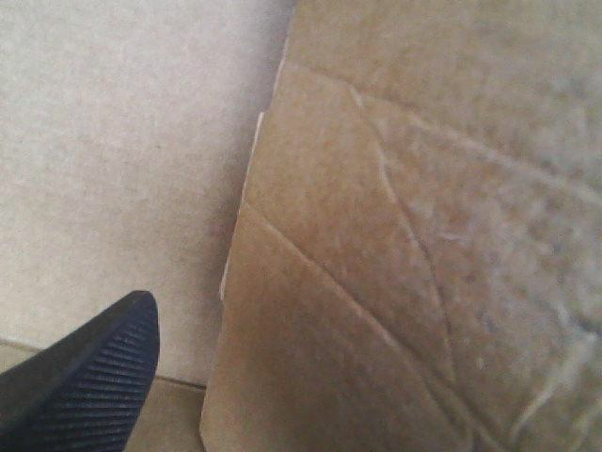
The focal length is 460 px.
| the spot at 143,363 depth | 11.2 centimetres |
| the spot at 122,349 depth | 10.0 centimetres |
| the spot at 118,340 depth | 9.8 centimetres |
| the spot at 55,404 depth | 7.4 centimetres |
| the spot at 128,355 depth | 10.3 centimetres |
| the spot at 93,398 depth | 8.8 centimetres |
